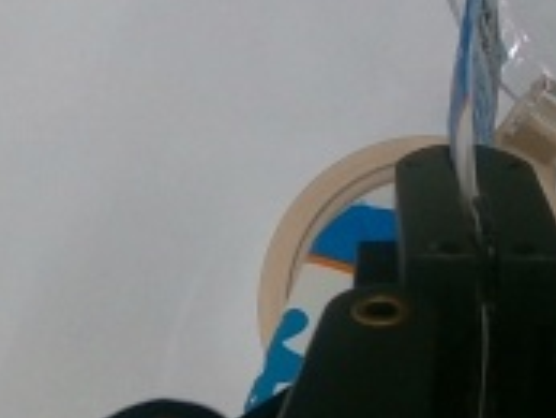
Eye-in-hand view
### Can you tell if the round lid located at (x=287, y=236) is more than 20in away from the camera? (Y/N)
N

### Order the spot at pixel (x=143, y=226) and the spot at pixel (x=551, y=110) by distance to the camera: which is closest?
the spot at pixel (x=551, y=110)

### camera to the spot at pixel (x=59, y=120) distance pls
~10.7in

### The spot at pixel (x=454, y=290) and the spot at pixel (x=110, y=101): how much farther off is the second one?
~7.4in

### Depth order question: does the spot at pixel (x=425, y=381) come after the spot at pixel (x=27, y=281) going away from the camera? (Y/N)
N

